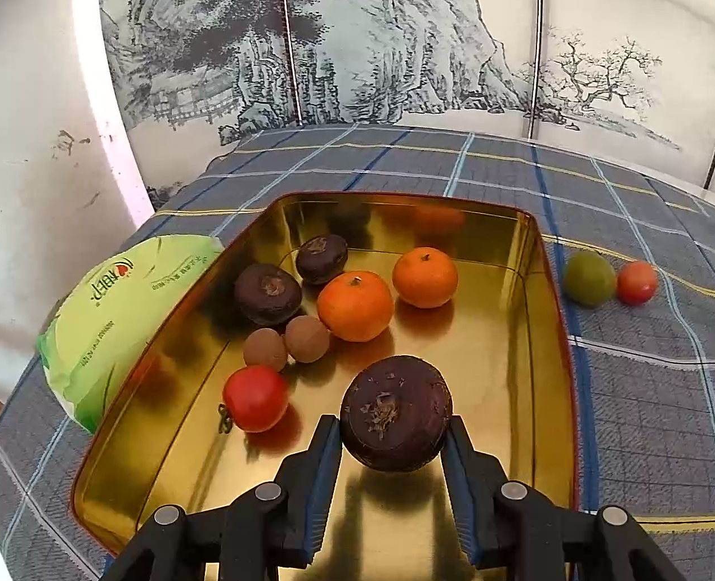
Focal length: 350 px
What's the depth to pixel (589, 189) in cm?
35.2 centimetres or so.
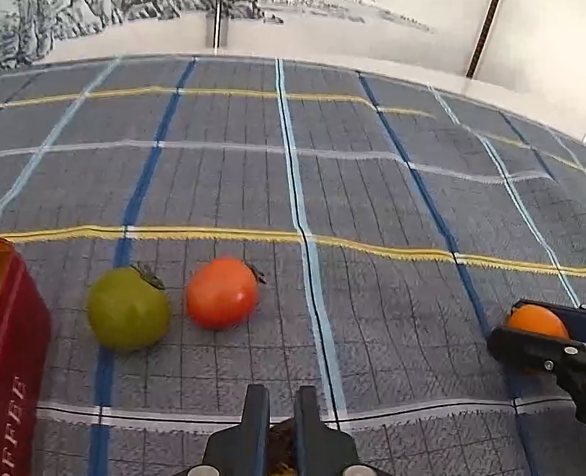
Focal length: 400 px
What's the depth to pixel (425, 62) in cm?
69.8 centimetres or so.
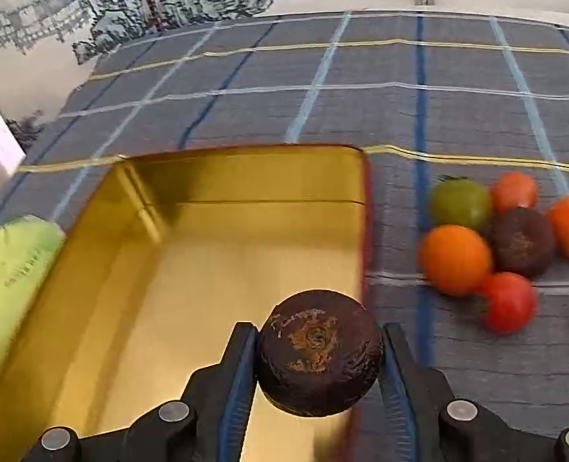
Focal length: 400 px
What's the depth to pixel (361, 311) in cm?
10.8 centimetres or so.
